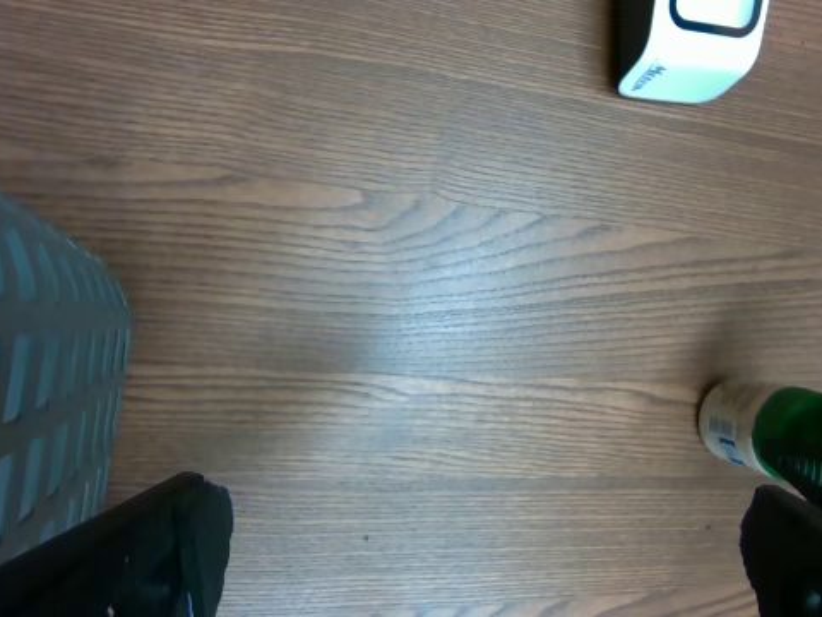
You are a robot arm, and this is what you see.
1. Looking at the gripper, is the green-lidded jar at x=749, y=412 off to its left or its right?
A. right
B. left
A.
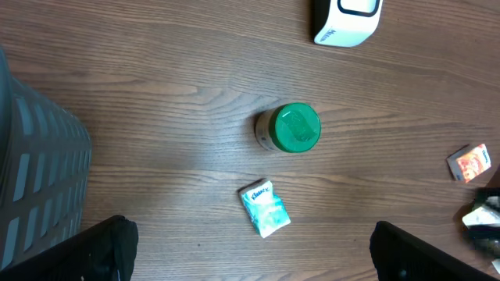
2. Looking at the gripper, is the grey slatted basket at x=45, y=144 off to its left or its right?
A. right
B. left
B.
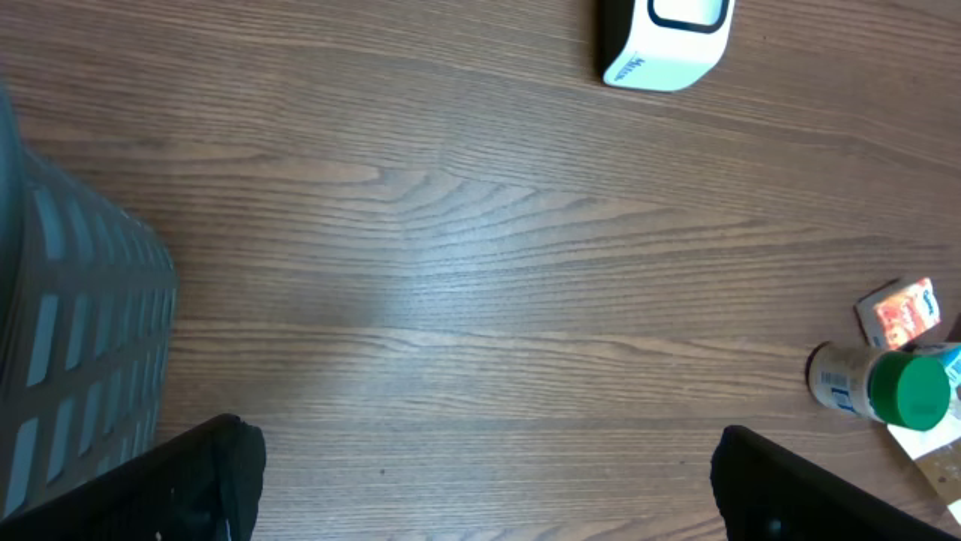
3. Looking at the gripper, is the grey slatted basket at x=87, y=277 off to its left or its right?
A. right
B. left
B.
